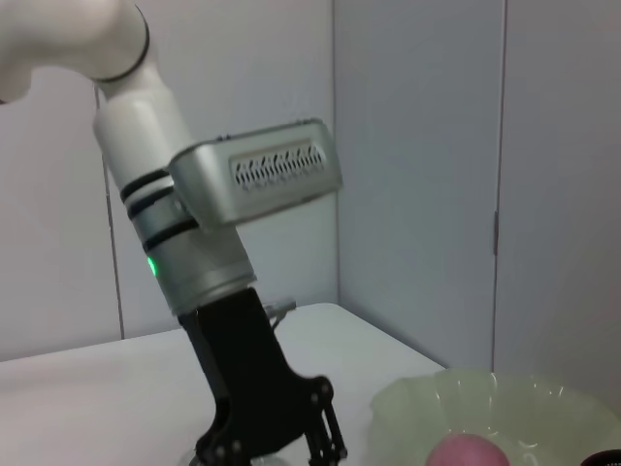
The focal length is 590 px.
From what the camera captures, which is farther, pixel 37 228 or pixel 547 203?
pixel 37 228

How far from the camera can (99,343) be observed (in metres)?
0.86

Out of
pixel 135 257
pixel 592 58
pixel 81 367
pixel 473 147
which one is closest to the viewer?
pixel 592 58

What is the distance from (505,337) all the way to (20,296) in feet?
2.07

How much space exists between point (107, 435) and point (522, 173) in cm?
49.0

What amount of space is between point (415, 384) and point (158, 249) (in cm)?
31.2

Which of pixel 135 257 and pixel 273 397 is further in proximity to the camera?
pixel 135 257

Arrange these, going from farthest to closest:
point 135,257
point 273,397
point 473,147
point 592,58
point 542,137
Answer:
1. point 135,257
2. point 473,147
3. point 542,137
4. point 592,58
5. point 273,397

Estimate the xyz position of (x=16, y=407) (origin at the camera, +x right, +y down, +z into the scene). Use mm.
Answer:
(-333, 192, 658)

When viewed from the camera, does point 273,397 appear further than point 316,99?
No

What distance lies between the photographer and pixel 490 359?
0.66 m

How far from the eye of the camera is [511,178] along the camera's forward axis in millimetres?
596

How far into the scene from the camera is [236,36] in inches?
34.04

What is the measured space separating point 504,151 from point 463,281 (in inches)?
6.49

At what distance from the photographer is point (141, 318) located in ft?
2.91

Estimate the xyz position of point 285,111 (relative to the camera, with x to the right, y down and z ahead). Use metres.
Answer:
(-0.049, -0.192, 0.918)

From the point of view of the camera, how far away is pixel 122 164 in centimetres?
38.5

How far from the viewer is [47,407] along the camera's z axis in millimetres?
659

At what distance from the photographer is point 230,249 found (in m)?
0.38

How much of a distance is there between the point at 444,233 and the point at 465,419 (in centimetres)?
22.8

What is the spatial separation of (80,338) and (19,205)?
0.673 feet

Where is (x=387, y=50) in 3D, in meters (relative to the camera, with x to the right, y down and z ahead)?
(0.093, -0.243, 0.781)

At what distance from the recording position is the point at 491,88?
1.992 feet
